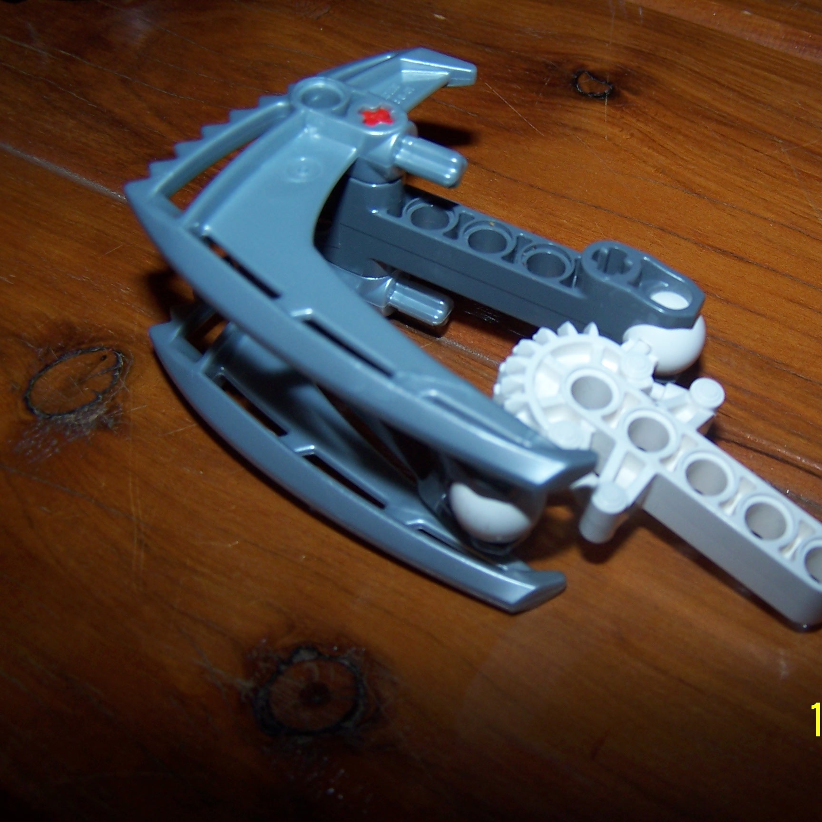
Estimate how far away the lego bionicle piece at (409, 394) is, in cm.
14.6
